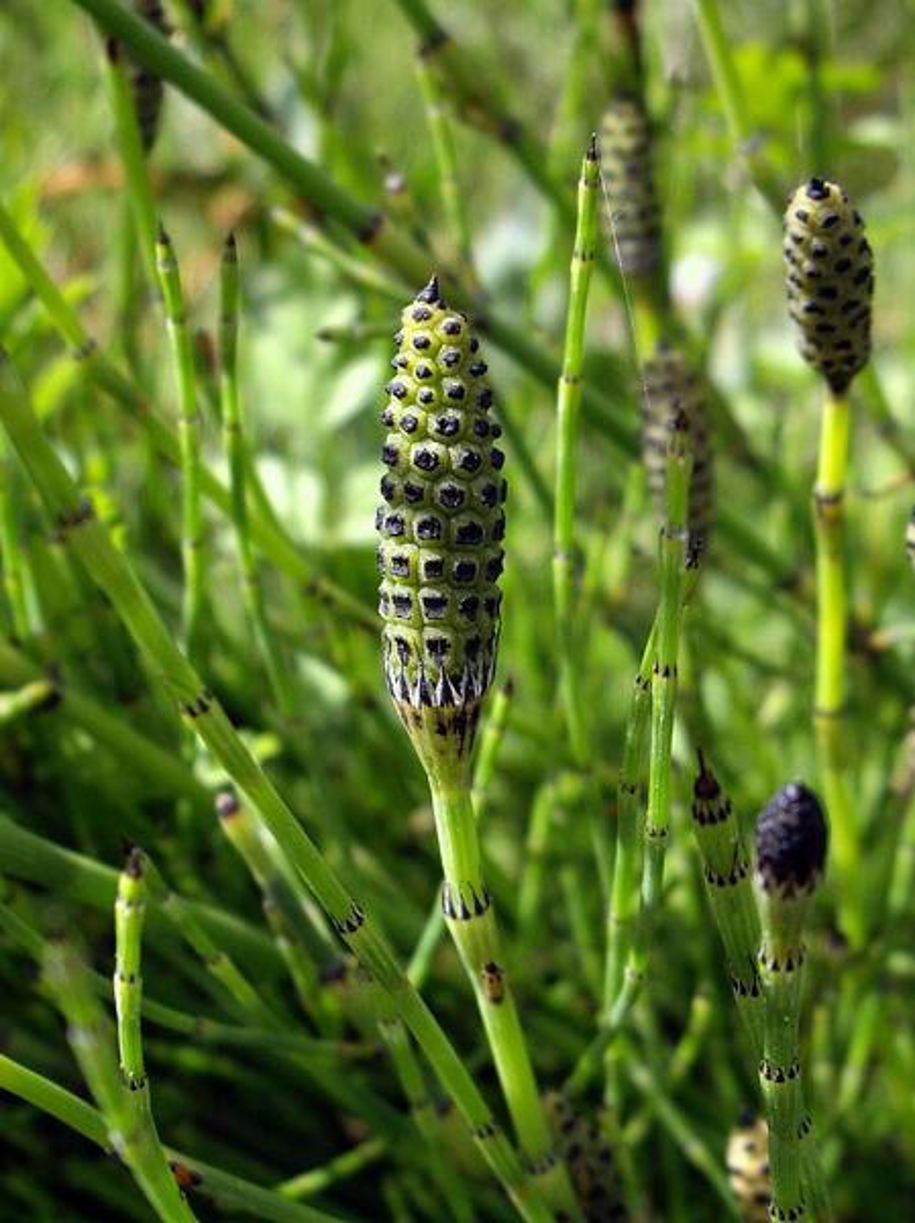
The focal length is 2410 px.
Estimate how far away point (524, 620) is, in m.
0.232
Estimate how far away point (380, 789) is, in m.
0.224
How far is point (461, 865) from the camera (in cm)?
14.2
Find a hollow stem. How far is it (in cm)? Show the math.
Pixel: (834, 657)
Edges: (830, 392), (854, 942)
Apparent span = sqrt((854 - 830)^2 + (942 - 392)^2) = 551 px
True span ≈ 4.1 cm
Distance from the camera = focal length * true span / apparent span = 2410 * 4.1 / 551 = 17.9 cm
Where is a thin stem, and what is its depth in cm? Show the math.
Pixel: (571, 449)
Edges: (577, 761), (589, 143)
Apparent span = sqrt((589 - 577)^2 + (761 - 143)^2) = 618 px
True span ≈ 4.0 cm
Distance from the camera = focal length * true span / apparent span = 2410 * 4.0 / 618 = 15.6 cm
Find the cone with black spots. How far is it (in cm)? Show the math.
Pixel: (439, 530)
Edges: (435, 278), (439, 771)
Apparent span = sqrt((439 - 435)^2 + (771 - 278)^2) = 493 px
True span ≈ 2.7 cm
Distance from the camera = focal length * true span / apparent span = 2410 * 2.7 / 493 = 13.2 cm
